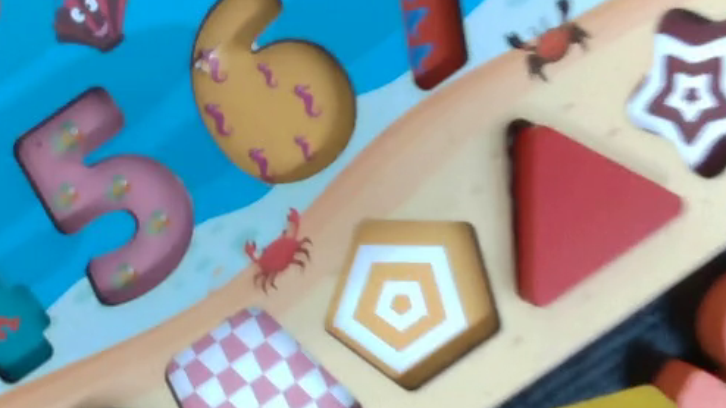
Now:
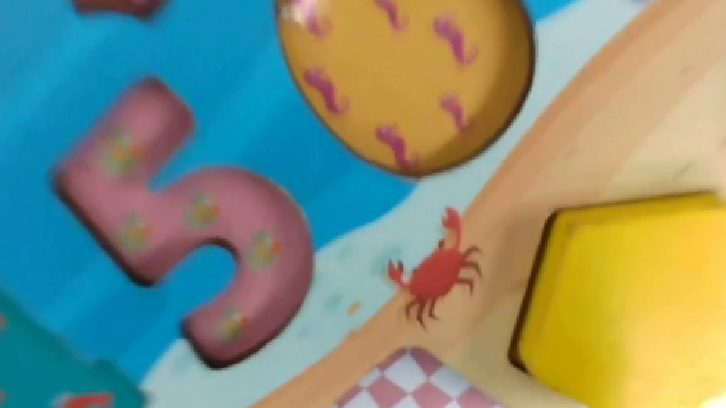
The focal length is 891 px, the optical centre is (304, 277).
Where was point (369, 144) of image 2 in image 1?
[243, 159]
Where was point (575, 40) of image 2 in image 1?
[382, 110]
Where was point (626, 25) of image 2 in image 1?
[413, 107]
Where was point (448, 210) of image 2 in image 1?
[292, 210]
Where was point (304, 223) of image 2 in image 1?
[190, 204]
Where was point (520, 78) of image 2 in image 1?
[346, 130]
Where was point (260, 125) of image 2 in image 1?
[170, 132]
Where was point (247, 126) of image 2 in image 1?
[161, 131]
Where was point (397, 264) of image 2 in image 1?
[252, 243]
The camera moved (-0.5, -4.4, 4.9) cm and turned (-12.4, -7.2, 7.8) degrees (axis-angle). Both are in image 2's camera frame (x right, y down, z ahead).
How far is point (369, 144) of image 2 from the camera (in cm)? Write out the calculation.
In image 1: (243, 159)
Lens distortion: small
Corrected for the turn = (243, 159) rotated by (12.4, 7.2, -7.8) degrees = (325, -43)
Parallax in y = -43 - 144 = -187 px
Pixels from centre = -43 - 277 = -320 px
Depth = (focal length * move down - pixels from centre * move ahead) / parallax = (891 * (-4.4) - (-320) * 4.9) / (-187) = (-3920.4 - (-1568)) / (-187) = -2352.4 / (-187) = 12.6 cm
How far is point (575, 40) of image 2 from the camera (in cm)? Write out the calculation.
In image 1: (382, 110)
Lens distortion: small
Corrected for the turn = (382, 110) rotated by (12.4, 7.2, -7.8) degrees = (467, -125)
Parallax in y = -125 - 40 = -165 px
Pixels from centre = -125 - 277 = -402 px
Depth = (focal length * move down - pixels from centre * move ahead) / parallax = (891 * (-4.4) - (-402) * 4.9) / (-165) = (-3920.4 - (-1969.8)) / (-165) = -1950.6 / (-165) = 11.8 cm
